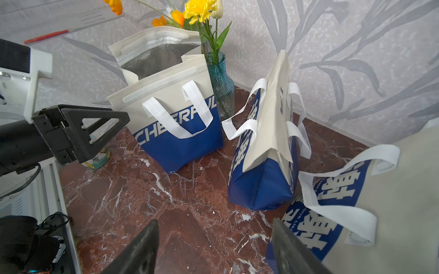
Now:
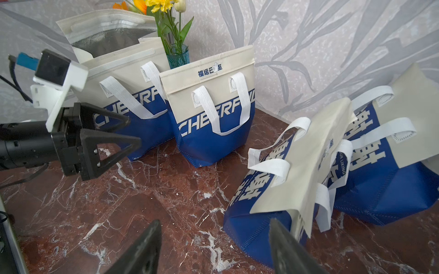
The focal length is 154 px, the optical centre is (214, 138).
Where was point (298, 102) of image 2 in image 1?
[357, 108]
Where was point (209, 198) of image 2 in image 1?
[248, 221]
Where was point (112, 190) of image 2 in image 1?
[151, 202]
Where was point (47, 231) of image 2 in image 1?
[97, 238]
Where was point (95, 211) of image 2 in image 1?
[136, 223]
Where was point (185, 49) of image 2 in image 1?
[221, 57]
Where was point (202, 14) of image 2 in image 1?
[238, 16]
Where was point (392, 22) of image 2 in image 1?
out of view
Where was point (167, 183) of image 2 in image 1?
[202, 199]
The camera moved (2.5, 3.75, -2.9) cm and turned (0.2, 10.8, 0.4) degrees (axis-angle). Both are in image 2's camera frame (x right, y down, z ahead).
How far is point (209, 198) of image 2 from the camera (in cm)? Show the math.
Match in image 1: (248, 221)
Lens distortion: small, but non-square pixels can throw off triangulation
Depth by eye: about 39.6 cm
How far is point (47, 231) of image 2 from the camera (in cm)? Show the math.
Match in image 1: (97, 238)
Lens distortion: small, but non-square pixels can throw off triangulation
Depth by eye: about 34.9 cm
